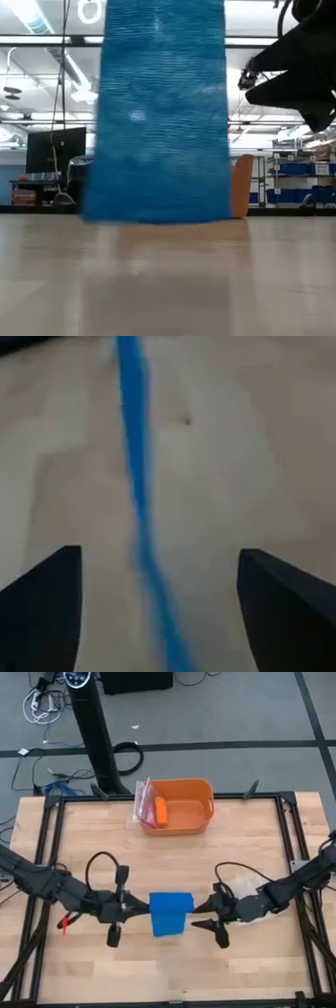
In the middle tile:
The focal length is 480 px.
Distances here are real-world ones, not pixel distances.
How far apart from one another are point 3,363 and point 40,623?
20.75 inches

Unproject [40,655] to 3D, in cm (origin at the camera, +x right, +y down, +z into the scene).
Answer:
(-1.9, 2.3, 7.0)

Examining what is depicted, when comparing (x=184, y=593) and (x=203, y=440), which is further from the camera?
(x=203, y=440)

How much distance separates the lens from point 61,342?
1.728 ft

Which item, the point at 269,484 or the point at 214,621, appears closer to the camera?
the point at 214,621

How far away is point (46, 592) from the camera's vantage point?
0.078 metres

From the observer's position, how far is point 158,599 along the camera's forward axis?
0.829 feet

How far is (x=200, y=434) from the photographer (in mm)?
344

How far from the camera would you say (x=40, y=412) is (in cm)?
42.7

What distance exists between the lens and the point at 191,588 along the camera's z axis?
0.255 metres

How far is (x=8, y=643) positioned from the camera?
62 millimetres

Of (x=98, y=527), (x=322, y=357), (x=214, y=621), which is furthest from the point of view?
(x=322, y=357)

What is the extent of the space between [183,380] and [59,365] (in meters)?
0.159

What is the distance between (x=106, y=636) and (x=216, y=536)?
3.26 inches

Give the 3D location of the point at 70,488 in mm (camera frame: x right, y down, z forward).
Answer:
(-71, -11, 338)

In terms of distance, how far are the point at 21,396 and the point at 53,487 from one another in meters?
0.163

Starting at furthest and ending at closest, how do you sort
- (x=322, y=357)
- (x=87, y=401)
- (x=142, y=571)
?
(x=87, y=401), (x=322, y=357), (x=142, y=571)

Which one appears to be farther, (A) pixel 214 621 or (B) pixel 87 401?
(B) pixel 87 401

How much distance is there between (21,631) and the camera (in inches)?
2.55

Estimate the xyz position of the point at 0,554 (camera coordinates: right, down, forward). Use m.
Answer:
(-0.112, 0.034, 0.308)

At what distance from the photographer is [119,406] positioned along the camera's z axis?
40.0 centimetres

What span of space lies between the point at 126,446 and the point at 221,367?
11.4 centimetres

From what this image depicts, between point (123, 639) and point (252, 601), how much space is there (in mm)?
158
